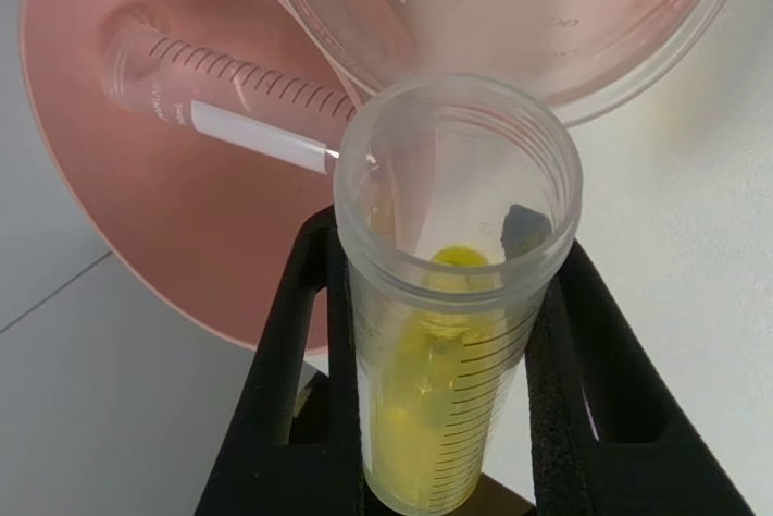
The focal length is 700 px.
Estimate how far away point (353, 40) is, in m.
0.19
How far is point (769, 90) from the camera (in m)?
0.20
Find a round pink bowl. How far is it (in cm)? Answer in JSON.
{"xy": [196, 207], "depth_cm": 28.9}
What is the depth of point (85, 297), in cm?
43.2
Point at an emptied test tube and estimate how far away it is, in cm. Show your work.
Pixel: (249, 103)
Endpoints: (212, 136), (239, 59)
Size in pixels = sqrt((239 - 212)^2 + (136 - 59)^2) = 82 px
True size ≈ 2.8 cm
Depth = focal length * true size / size in pixels = 700 * 2.8 / 82 = 23.9 cm
